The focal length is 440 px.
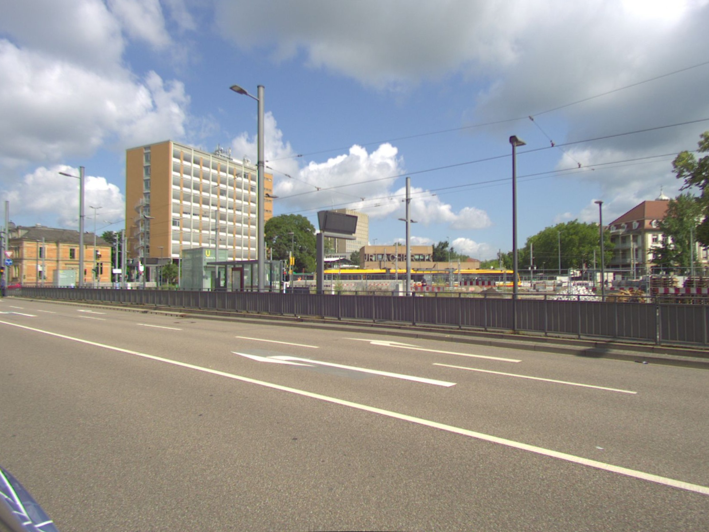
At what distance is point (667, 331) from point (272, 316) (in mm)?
11766

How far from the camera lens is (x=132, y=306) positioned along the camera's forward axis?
2392cm

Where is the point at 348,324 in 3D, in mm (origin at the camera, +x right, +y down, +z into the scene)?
(-190, 1748, 13683)

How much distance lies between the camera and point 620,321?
8.97 meters

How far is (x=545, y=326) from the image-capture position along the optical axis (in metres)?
9.91

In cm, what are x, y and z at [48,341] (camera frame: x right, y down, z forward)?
(-708, 169, 1032)

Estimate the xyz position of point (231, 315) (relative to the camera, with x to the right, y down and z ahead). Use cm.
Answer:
(-490, 193, 1772)

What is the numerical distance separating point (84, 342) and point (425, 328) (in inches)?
322

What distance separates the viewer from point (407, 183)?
2513 cm

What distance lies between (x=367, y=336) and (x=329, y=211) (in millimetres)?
5136

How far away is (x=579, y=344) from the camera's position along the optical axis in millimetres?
9282

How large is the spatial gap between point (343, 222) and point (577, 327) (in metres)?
8.54

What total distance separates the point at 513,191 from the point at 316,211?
6.83m

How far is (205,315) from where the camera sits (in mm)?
18520

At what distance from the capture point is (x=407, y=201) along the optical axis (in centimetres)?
2511

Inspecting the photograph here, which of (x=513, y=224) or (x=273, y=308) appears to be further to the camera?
(x=273, y=308)

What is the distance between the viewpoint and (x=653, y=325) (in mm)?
8592

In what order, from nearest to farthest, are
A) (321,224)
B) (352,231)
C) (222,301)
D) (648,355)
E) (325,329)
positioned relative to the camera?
1. (648,355)
2. (325,329)
3. (321,224)
4. (352,231)
5. (222,301)

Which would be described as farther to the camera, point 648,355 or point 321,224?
point 321,224

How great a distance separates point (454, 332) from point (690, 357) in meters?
4.85

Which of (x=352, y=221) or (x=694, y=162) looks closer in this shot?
(x=352, y=221)

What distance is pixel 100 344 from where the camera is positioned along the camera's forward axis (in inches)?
375

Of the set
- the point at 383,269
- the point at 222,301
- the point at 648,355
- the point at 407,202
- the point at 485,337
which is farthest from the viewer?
the point at 383,269
